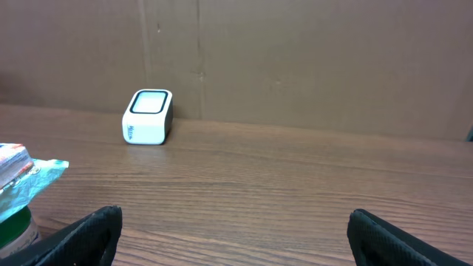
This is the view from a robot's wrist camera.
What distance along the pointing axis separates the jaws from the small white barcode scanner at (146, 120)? I'd say 38.5 cm.
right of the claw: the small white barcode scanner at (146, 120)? no
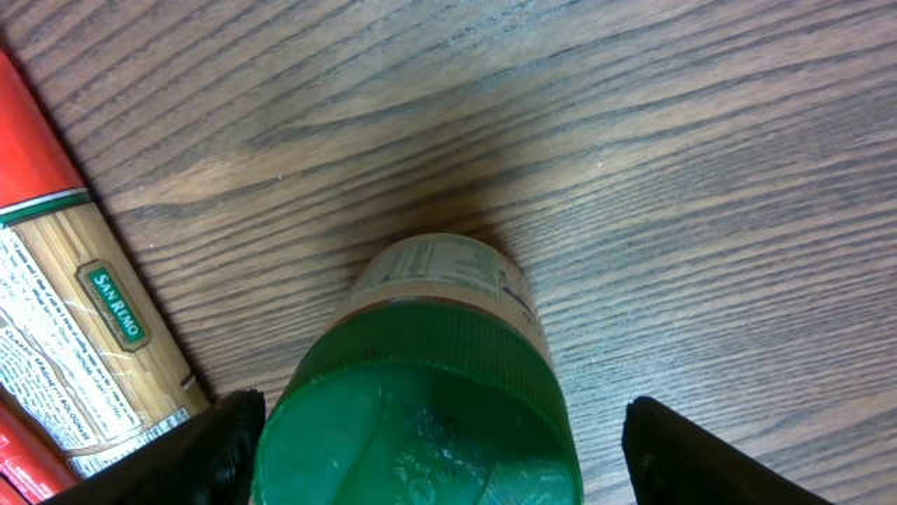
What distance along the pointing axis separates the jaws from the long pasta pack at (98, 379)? I'd say 4.6 cm.
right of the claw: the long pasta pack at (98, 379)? no
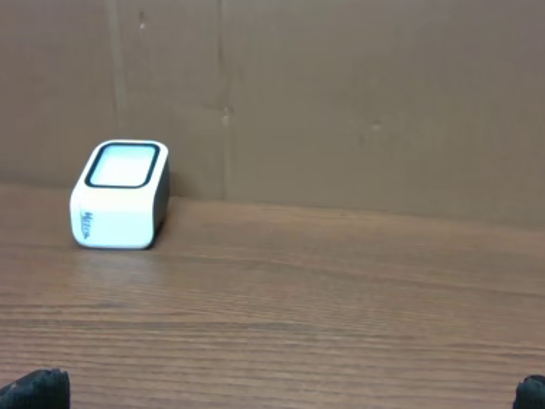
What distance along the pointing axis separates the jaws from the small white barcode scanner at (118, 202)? I'd say 38.5 cm.
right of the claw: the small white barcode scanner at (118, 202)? no
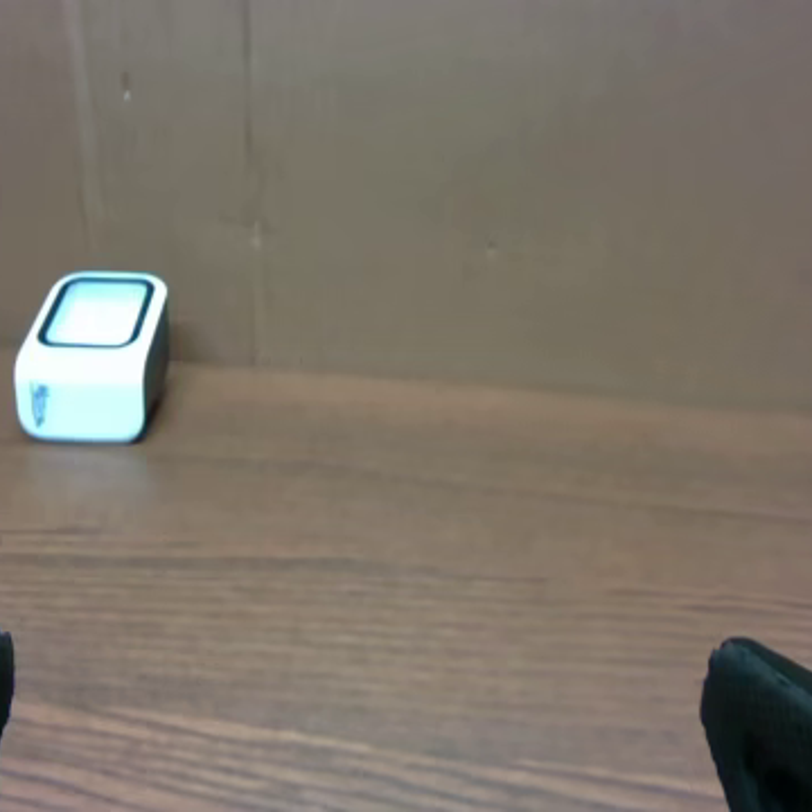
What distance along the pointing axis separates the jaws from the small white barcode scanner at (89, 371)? I'd say 38.4 cm.
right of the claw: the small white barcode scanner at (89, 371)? no
